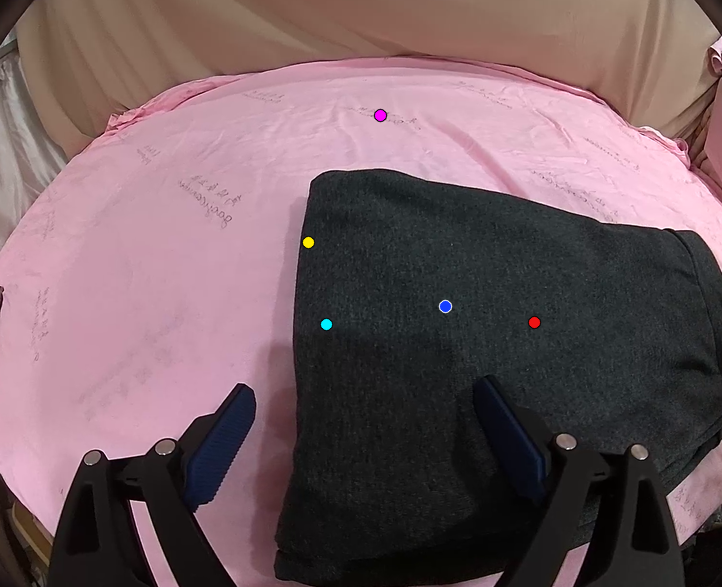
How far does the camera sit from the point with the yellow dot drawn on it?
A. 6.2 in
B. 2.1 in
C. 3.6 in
A.

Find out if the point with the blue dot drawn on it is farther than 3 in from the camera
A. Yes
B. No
A.

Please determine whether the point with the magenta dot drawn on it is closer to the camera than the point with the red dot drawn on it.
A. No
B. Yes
A.

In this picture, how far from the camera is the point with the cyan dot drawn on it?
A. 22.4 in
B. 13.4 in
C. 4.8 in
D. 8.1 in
C.

